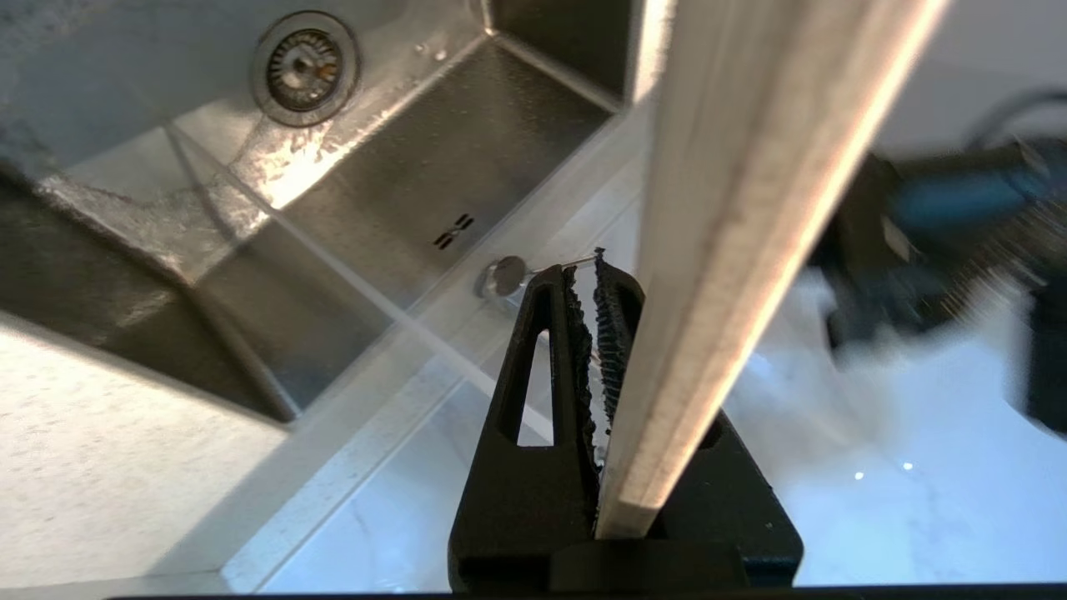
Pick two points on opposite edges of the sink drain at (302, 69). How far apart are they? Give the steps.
Physical size ≈ 10.5 cm
Edges: (252, 69), (357, 69)
Size in pixels = 357 - 252 = 105 px
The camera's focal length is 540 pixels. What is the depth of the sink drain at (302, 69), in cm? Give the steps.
Depth = focal length * physical size / size in pixels = 540 * 10.5 / 105 = 54.0 cm
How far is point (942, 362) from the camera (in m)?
0.59
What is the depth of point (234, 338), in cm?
53.6
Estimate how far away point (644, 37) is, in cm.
55.5
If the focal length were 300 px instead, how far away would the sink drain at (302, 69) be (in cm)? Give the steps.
Depth = focal length * physical size / size in pixels = 300 * 10.5 / 105 = 30.0 cm
